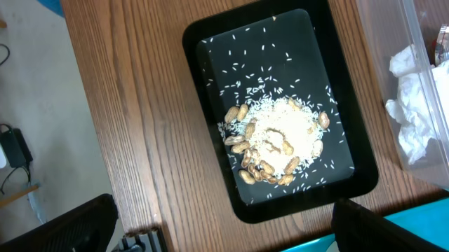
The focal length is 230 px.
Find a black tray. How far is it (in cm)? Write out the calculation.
Pixel: (302, 33)
Edge pixels: (209, 128), (352, 85)
Span in the image = √((352 - 209)² + (128 - 85)²) = 149 px
True span ≈ 19.1 cm
Depth = focal length · true span / span in the image = 230 · 19.1 / 149 = 29.5 cm
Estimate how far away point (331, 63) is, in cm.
30.2
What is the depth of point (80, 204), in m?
1.194
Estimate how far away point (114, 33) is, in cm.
33.6
